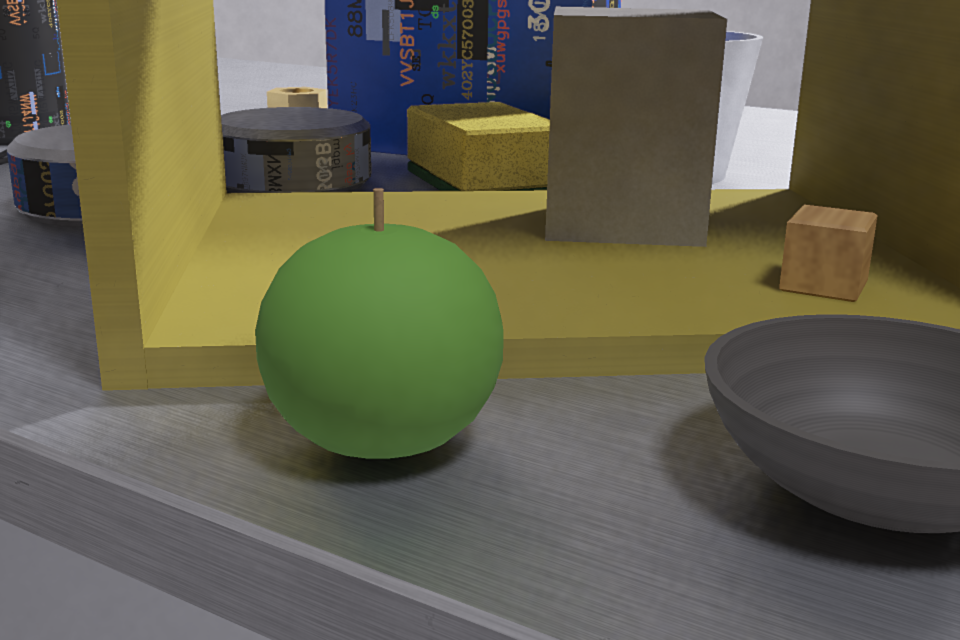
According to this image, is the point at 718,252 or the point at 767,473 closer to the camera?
the point at 767,473

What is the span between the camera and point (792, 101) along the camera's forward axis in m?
3.778

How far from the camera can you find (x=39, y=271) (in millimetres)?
410

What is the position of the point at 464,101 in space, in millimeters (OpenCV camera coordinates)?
(-9, -129, 616)

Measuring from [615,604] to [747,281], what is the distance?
18.8 cm

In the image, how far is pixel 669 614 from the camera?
8.13 inches

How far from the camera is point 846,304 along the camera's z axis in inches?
13.68

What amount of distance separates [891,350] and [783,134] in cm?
48.4

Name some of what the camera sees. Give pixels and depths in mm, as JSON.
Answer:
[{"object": "can", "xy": [295, 150], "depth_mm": 519}, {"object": "sponge", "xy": [478, 147], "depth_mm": 515}]

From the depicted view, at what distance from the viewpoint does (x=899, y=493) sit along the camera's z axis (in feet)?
0.694

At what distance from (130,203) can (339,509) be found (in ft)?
0.358

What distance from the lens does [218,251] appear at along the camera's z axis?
39.4 cm

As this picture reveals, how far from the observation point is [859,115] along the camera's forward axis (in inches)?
17.23

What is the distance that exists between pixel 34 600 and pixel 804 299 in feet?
5.053

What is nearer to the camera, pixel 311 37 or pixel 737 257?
pixel 737 257

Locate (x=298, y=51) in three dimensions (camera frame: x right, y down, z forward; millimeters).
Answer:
(-551, -814, 3161)

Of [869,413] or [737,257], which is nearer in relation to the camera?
[869,413]

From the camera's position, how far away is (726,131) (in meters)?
0.568
